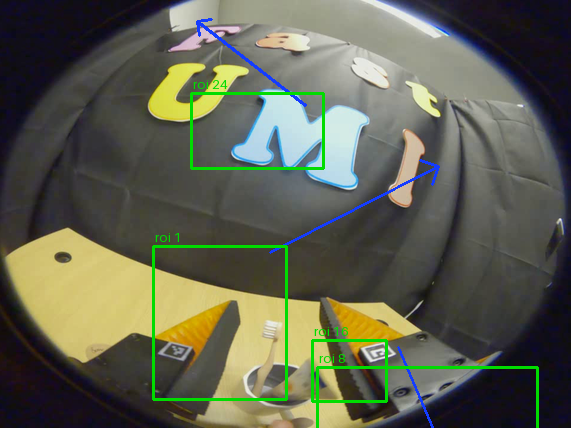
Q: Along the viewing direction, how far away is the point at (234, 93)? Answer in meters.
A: 0.543 m.
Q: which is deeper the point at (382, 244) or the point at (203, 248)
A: The point at (382, 244).
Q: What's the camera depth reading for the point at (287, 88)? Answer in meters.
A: 0.564 m.
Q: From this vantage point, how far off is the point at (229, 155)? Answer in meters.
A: 0.558 m.
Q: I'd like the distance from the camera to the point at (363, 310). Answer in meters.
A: 0.527 m.
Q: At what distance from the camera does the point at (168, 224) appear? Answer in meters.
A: 0.516 m.
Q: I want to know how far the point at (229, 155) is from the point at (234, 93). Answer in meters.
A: 0.294 m.
